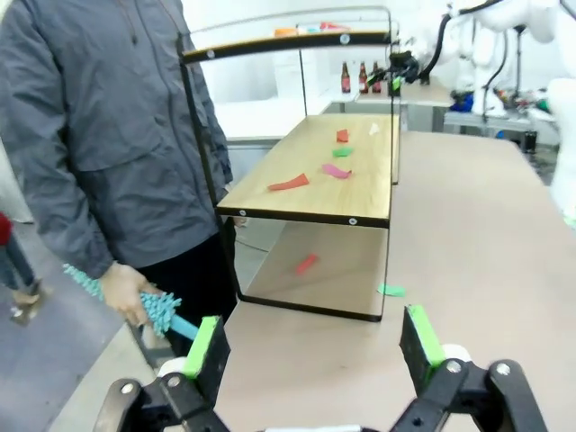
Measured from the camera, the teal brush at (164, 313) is 0.591 m away.
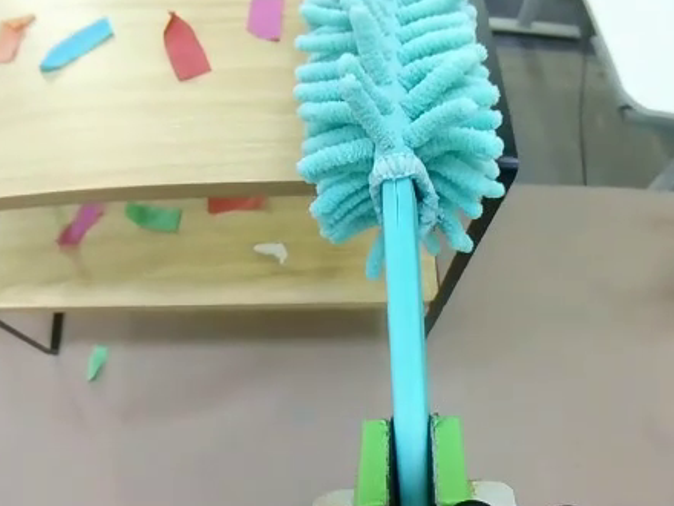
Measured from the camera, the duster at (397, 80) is 0.160 m away.
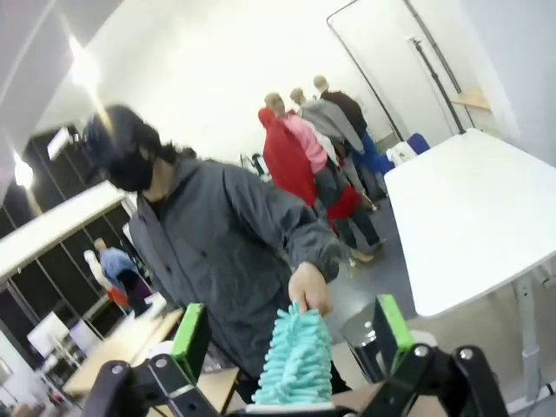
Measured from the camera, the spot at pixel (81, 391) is 0.496 m away.
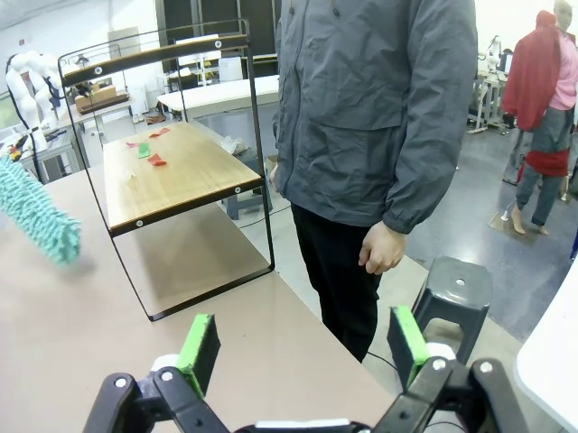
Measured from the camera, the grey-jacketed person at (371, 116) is 0.521 m away.
